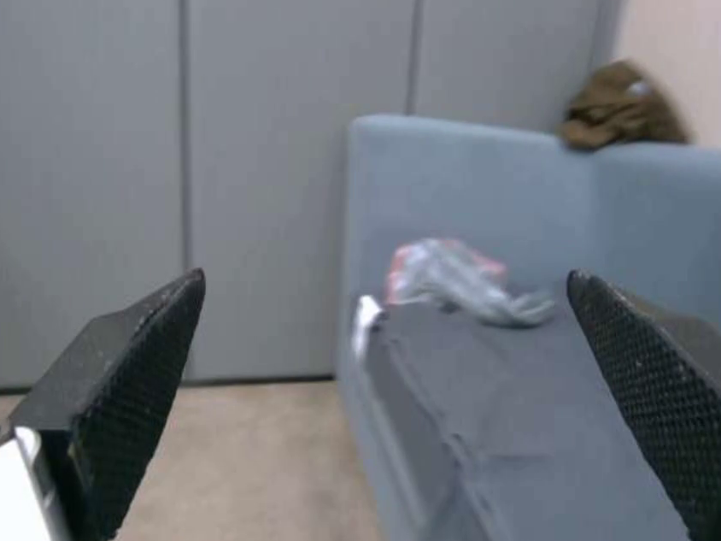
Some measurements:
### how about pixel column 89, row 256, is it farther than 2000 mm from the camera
no

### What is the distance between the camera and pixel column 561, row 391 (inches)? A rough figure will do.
24 in

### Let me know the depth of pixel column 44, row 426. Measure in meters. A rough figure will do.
0.07 m

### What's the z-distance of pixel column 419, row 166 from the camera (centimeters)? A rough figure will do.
100 cm

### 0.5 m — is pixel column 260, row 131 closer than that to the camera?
no

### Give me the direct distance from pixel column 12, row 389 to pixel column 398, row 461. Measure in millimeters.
1041 mm

